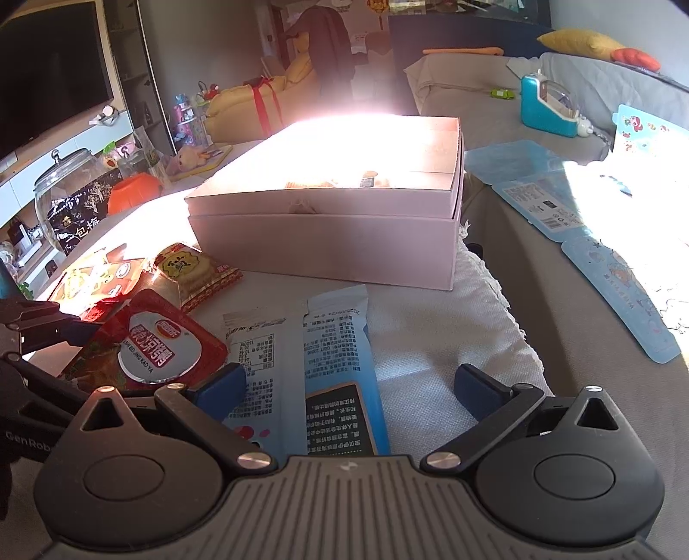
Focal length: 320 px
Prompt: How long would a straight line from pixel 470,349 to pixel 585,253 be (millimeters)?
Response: 290 millimeters

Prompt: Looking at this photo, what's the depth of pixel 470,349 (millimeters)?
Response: 161 millimeters

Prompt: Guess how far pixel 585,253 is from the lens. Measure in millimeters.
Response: 320 millimeters

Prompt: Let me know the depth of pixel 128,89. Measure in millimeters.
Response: 1737 millimeters

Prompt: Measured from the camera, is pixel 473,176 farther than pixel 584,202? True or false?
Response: true

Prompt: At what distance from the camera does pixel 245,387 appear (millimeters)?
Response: 129 millimeters

